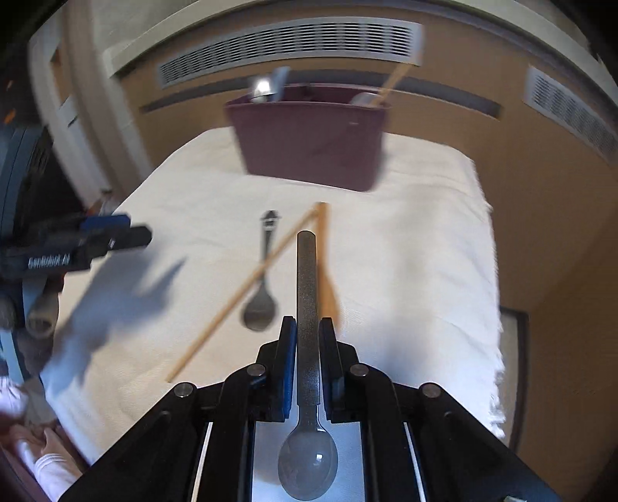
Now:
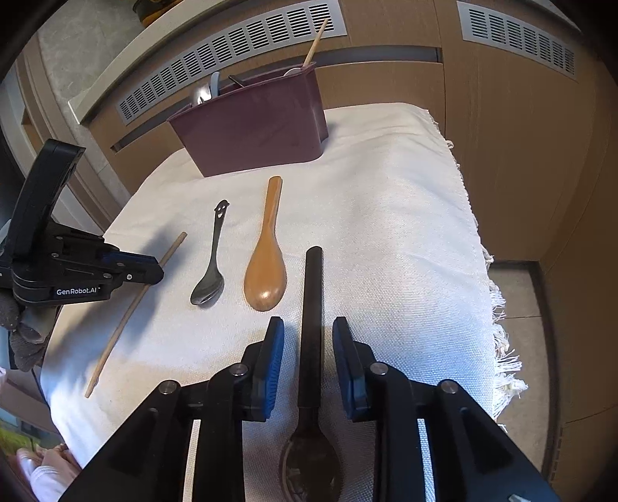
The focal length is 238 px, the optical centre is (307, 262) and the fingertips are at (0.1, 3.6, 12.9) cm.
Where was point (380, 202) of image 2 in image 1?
[426, 261]
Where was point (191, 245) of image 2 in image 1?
[234, 253]
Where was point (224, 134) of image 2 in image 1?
[287, 141]
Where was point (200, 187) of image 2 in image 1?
[244, 185]
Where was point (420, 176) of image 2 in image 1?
[465, 243]
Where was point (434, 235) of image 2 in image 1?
[465, 303]
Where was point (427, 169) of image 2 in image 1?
[471, 237]
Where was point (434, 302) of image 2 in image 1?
[457, 362]
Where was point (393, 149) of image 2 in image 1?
[445, 207]
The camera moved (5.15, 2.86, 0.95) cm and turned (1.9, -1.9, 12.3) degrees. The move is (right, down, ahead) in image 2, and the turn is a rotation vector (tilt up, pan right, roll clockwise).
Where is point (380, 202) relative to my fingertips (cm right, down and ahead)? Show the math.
In image 1: (426, 261)
Lens distortion: too large to triangulate
Estimated depth ~ 16.8 cm
Right of the camera ~ 5.4 cm
Down from the camera ~ -4.5 cm
From the fingertips = (right, down, depth) - fingertips = (5.4, -4.5, 16.8) - (0.1, 3.6, 12.9) = (5.3, -8.1, 3.9) cm
Between the fingers? no
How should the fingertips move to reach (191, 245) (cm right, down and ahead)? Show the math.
In image 1: (234, 253)
Lens distortion: too large to triangulate
Estimated depth ~ 21.1 cm
Right of the camera ~ -11.3 cm
Down from the camera ~ -1.6 cm
From the fingertips = (right, down, depth) - fingertips = (-11.3, -1.6, 21.1) - (0.1, 3.6, 12.9) = (-11.4, -5.2, 8.2) cm
Between the fingers? no
